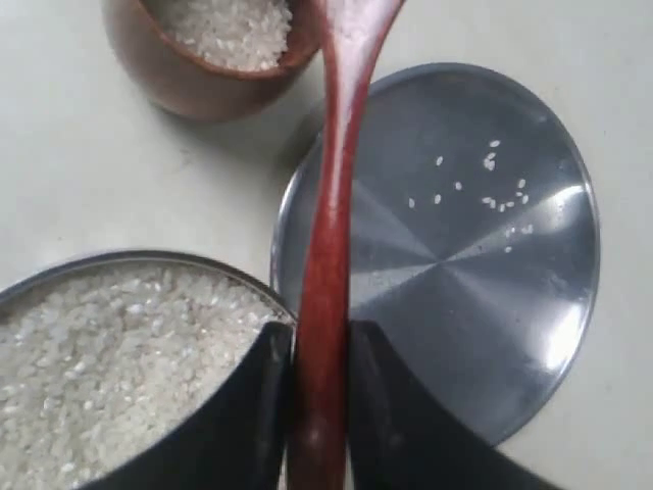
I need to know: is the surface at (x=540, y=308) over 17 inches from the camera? no
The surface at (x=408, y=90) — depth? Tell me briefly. Approximately 9.6 inches.
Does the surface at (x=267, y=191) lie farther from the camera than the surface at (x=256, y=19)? yes
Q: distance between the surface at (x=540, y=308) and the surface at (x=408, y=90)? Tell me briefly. Just about 5.9 inches.
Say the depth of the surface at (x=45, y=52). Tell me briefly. Maybe 7.8 inches.
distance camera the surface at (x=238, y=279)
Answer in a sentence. I'd say 6.5 inches.
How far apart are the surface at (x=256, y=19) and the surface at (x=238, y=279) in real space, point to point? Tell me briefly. 4.1 inches
